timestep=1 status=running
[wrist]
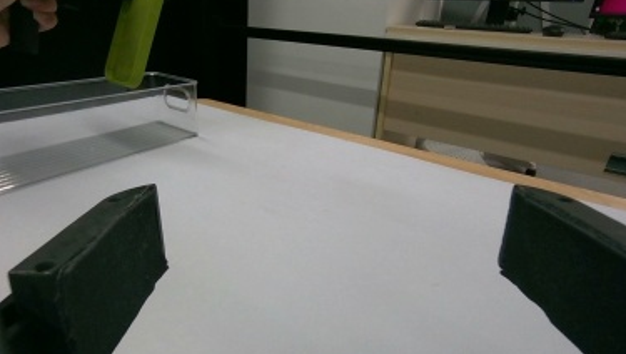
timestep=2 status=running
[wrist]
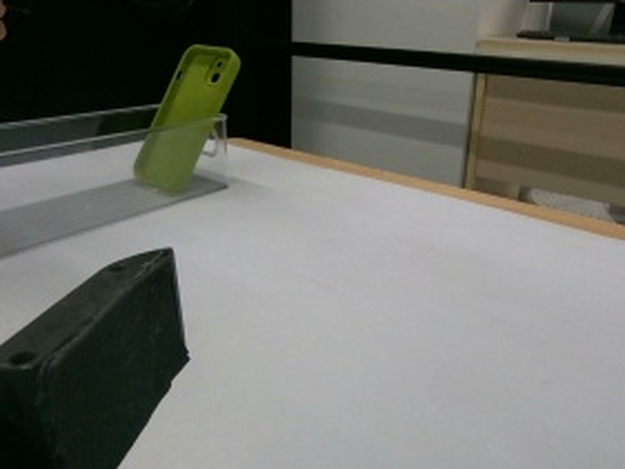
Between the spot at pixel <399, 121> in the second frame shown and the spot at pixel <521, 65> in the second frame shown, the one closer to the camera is the spot at pixel <521, 65> in the second frame shown.
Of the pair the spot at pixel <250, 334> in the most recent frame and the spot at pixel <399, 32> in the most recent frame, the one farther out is the spot at pixel <399, 32> in the most recent frame.
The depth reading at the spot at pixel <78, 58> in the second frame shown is 119 centimetres.
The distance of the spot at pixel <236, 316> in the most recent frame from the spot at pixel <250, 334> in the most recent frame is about 2 centimetres.
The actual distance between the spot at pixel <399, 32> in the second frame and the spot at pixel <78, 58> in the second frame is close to 92 centimetres.
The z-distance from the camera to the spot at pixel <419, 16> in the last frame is 147 centimetres.
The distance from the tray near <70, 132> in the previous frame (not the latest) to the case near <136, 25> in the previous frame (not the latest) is 15 centimetres.
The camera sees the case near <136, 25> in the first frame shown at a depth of 40 centimetres.
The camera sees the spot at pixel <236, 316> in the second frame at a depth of 29 centimetres.
